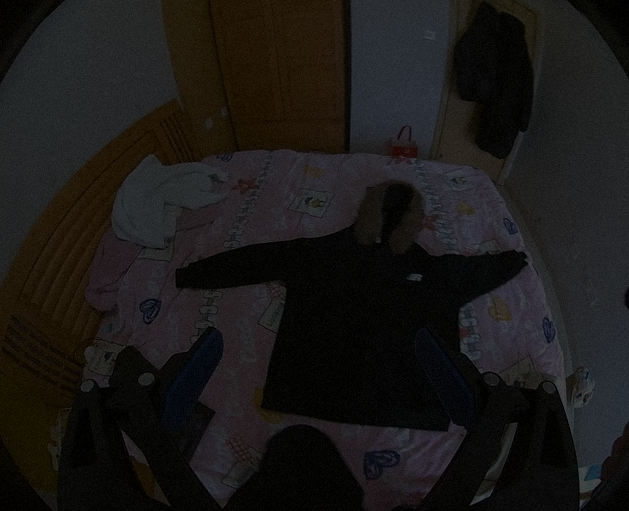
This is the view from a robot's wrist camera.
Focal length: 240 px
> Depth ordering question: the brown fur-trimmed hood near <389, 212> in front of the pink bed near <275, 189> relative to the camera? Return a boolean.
true
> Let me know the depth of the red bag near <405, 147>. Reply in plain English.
As far as I can tell, the red bag near <405, 147> is 184.2 cm from the camera.
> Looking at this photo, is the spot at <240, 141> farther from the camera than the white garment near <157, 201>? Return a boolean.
true
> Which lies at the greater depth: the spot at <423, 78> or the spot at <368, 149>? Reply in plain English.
Of the spot at <423, 78> and the spot at <368, 149>, the camera is farther from the spot at <368, 149>.
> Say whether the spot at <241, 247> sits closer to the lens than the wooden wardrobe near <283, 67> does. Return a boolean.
true
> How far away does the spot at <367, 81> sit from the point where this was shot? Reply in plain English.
The distance between the lens and the spot at <367, 81> is 157.3 cm.
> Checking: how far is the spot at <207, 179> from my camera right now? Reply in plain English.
The scene depth at the spot at <207, 179> is 118.8 cm.
